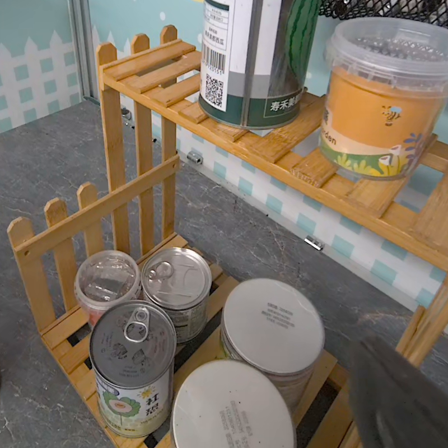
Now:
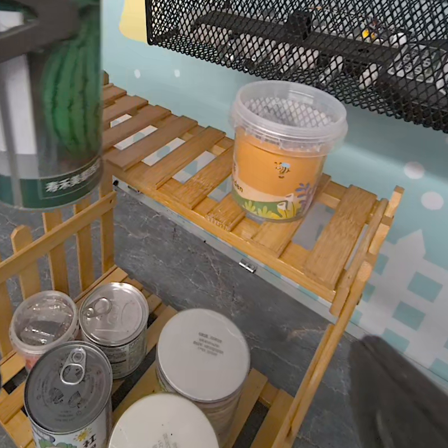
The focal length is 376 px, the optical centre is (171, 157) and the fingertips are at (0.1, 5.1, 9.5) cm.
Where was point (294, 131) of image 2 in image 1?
[411, 66]
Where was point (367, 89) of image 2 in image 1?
out of view
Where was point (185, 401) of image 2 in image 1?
[253, 370]
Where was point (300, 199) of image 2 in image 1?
[408, 153]
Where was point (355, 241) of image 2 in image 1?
out of view
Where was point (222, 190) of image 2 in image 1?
[307, 145]
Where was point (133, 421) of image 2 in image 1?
[198, 385]
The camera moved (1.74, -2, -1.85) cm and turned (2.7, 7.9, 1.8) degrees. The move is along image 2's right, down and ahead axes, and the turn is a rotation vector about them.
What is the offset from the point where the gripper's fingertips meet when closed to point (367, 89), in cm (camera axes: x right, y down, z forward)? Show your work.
Same point in image 1: out of view, so can't triangulate
Depth by eye ≈ 28.4 cm
Right of the camera ≈ 14.8 cm
Down from the camera ≈ -4.8 cm
Offset = (right, down, depth) - fingertips = (14.8, -4.8, 28.4) - (0.1, 5.1, 9.5) = (14.7, -9.9, 18.9) cm
Would closing now pinch that exact spot? no
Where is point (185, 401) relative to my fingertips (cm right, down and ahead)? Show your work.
Same point in image 1: (253, 370)
Lens distortion: small
With the camera's turn undone = (253, 370) rotated by (-2.7, -7.9, -1.8) degrees = (208, 387)
Disparity in x = 208 - 185 = 23 px
Pixels from centre = 208 - 171 = 37 px
Depth = (focal length · move right - pixels from centre · move ahead) / disparity = (376 · 1.74 - 37 · (-1.85)) / 23 = (654.24 - (-68.45)) / 23 = 722.69 / 23 = 31.4 cm
Right of the camera ≈ 1.1 cm
Down from the camera ≈ 19.0 cm
Offset = (right, down, depth) - fingertips = (1.1, 19.0, 31.4) - (0.1, 5.1, 9.5) = (1.0, 13.9, 21.9) cm
Would closing now pinch that exact spot? no
